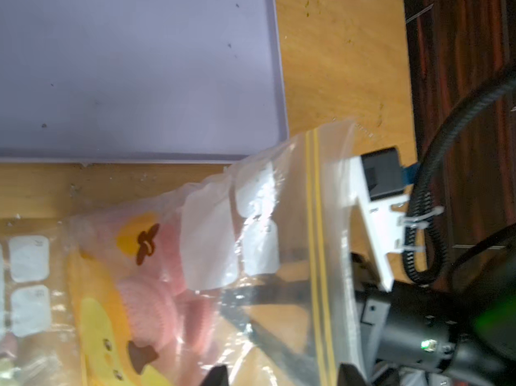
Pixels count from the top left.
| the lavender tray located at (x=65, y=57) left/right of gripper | Left |
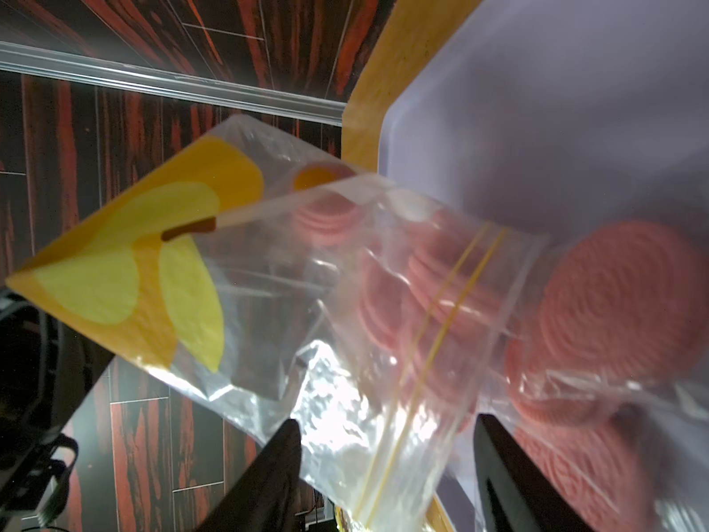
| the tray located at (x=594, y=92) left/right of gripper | Right |
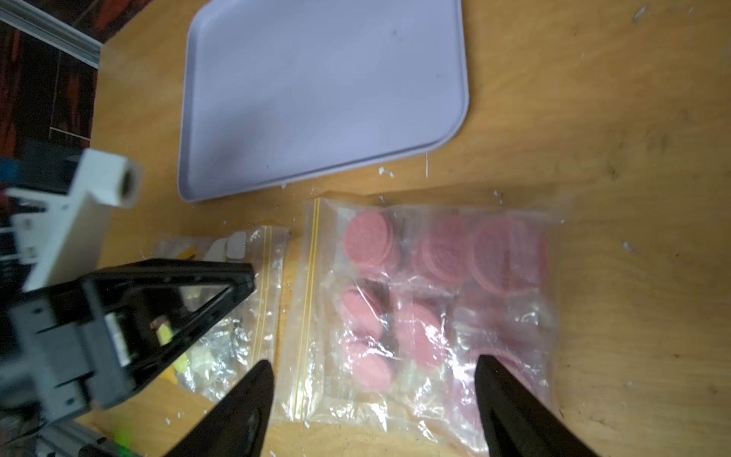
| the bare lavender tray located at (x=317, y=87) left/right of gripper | Left |
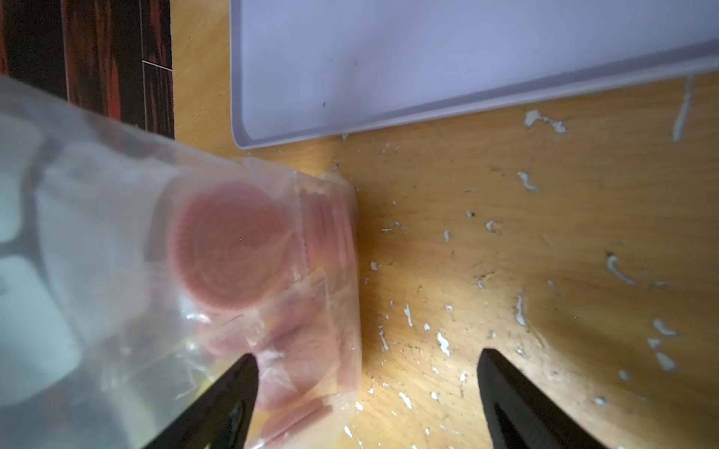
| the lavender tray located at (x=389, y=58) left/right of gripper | Right |
